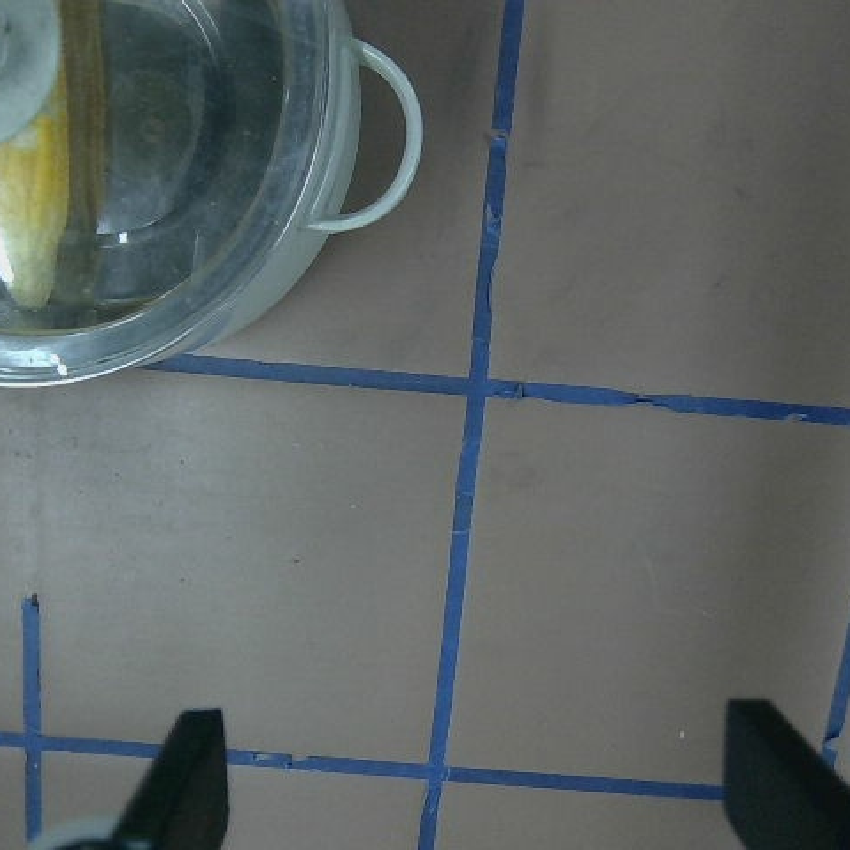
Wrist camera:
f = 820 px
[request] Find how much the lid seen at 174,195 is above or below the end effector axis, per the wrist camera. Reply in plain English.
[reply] 13.8 centimetres up in the tool frame.
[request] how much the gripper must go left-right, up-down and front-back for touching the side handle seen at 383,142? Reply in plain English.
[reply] The side handle seen at 383,142 is 2.6 centimetres left, 17.3 centimetres up and 28.6 centimetres forward.
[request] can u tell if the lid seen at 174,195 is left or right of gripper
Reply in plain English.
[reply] Left for the lid seen at 174,195.
